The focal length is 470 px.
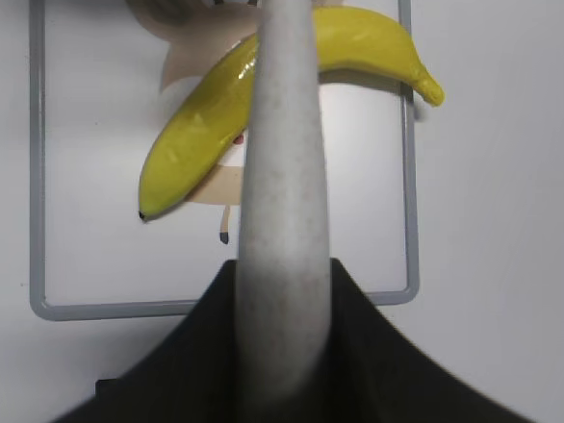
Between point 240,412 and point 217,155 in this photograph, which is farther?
point 217,155

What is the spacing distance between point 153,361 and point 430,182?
0.248 m

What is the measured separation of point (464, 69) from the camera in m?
0.296

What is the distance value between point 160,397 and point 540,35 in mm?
329

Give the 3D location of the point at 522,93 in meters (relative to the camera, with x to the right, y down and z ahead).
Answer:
(0.153, -0.075, 0.300)

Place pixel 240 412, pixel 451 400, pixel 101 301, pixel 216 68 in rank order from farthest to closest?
pixel 101 301, pixel 216 68, pixel 240 412, pixel 451 400

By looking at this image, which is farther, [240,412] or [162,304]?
[162,304]

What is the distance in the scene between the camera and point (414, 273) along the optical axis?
28.7 centimetres

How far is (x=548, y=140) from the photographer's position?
0.302m

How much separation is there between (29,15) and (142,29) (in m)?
0.063

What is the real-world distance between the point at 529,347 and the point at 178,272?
22.2 cm

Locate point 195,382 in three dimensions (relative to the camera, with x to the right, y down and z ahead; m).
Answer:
(-0.013, 0.025, 0.071)

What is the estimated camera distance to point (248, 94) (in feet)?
0.808

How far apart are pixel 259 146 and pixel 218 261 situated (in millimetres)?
190

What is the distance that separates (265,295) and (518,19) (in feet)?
0.977

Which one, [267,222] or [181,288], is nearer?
[267,222]

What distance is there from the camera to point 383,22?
26.0 centimetres

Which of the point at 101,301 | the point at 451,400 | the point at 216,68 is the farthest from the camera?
the point at 101,301

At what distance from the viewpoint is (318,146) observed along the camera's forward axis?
9.5cm

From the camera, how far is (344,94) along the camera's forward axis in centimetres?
28.4

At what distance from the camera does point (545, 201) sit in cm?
30.1

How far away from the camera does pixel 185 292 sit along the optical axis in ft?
0.895

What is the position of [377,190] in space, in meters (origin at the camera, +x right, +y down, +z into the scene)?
(0.058, -0.013, 0.285)
